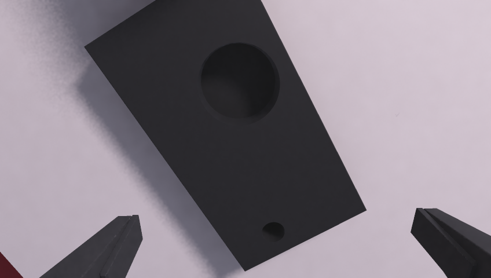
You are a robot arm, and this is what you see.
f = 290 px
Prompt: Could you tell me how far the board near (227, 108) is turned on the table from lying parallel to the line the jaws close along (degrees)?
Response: 61

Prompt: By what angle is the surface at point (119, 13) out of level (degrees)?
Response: 0

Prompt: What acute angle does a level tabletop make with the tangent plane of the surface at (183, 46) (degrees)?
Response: 0

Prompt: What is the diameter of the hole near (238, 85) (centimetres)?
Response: 3.7

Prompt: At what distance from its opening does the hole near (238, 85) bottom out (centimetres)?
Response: 1.5

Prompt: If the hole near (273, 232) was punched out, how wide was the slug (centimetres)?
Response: 1.2

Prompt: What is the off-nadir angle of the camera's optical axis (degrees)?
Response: 17

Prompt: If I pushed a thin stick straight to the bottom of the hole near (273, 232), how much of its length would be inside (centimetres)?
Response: 1.4

